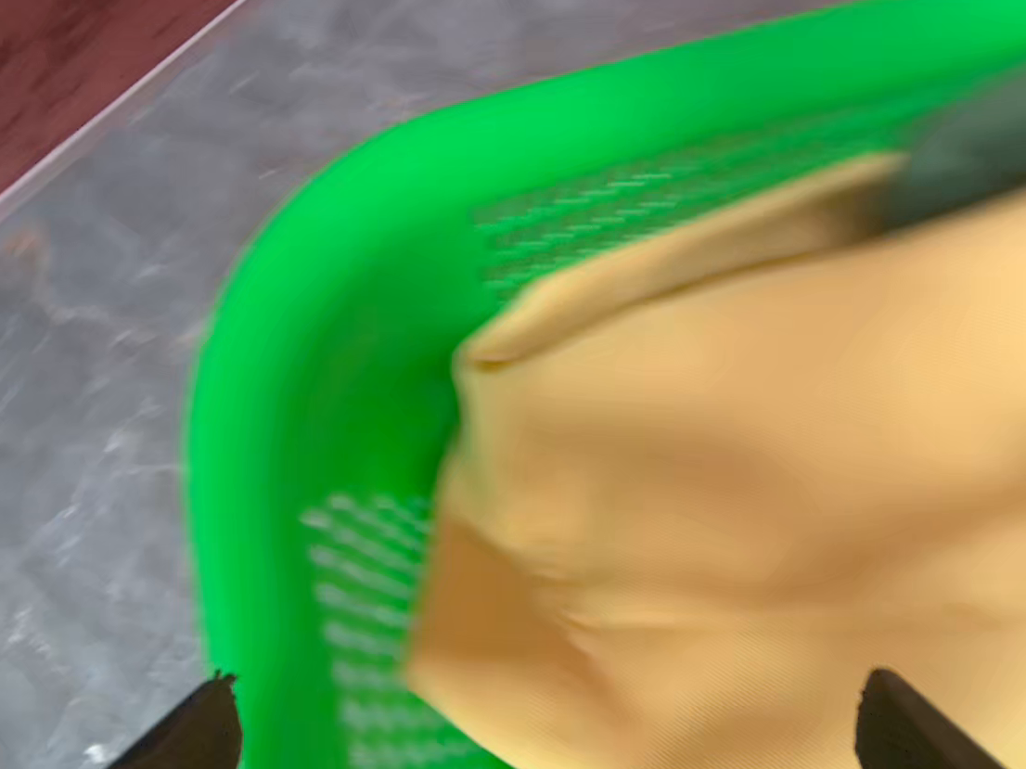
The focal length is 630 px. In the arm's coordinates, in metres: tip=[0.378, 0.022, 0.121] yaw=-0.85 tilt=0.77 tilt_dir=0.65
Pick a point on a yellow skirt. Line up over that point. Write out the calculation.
Yellow skirt: at (917, 427)
Spot straight below the gripper: (526, 628)
Offset right in the image ~ 0.098 m
Offset up in the image ~ 0.050 m
Image right, in the arm's axes = (cos(yaw), sin(yaw)) = (cos(-0.85), sin(-0.85)) = (0.660, -0.751)
Image up, in the arm's axes = (-sin(yaw), cos(yaw)) = (0.751, 0.660)
Move = offset right * image right + offset up * image up = 0.098 * (0.660, -0.751) + 0.050 * (0.751, 0.660) = (0.102, -0.041) m
New position = tip + move = (0.378, 0.022) + (0.102, -0.041) = (0.480, -0.019) m
Length of the move = sqrt(0.102**2 + (-0.041)**2) = 0.110 m
Already lined up (within 0.02 m)? 0.110 >= 0.02, so no
